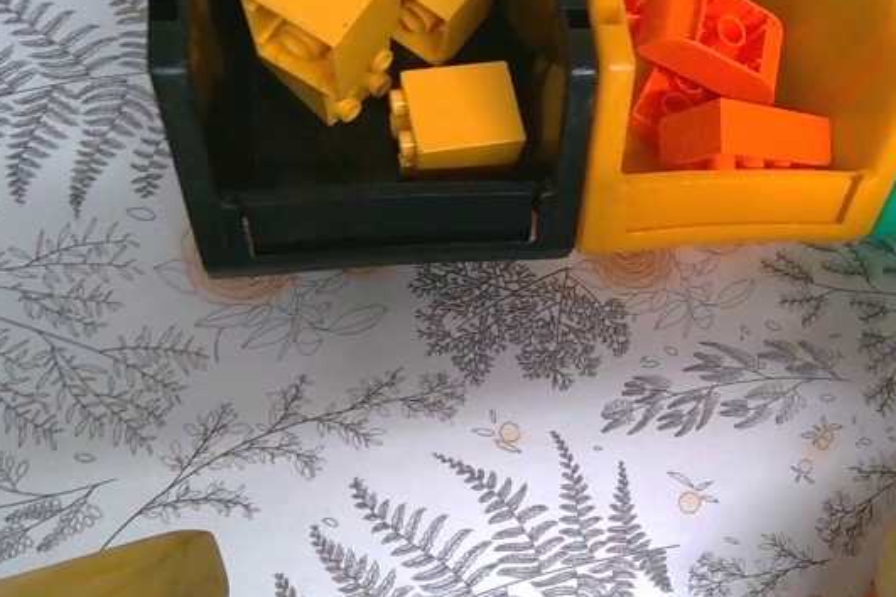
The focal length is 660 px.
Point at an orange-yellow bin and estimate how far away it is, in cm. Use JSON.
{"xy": [859, 54], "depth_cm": 24.0}
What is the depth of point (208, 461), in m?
0.216
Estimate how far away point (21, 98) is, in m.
0.231
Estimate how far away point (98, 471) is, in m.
0.209
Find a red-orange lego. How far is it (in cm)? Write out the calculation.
Position in the image: (706, 32)
Opposite edges: (645, 2), (777, 68)
Span in pixels = √((777 - 645)² + (68 - 2)²) = 148 px
True span ≈ 5.9 cm
Distance = focal length × true span / span in pixels = 660 × 5.9 / 148 = 26.3 cm
